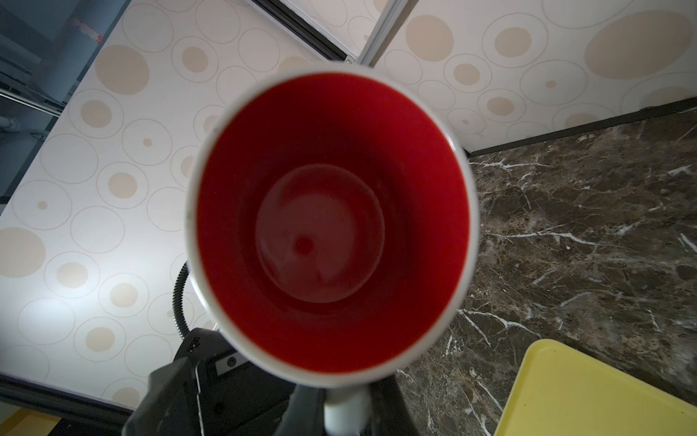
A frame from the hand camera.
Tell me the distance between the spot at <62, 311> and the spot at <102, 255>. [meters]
0.145m
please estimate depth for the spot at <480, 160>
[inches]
27.7in
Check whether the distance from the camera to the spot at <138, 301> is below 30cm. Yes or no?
no
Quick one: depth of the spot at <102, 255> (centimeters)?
58.1cm
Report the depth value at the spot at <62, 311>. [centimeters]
56.7cm
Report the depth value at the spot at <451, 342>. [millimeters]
508mm
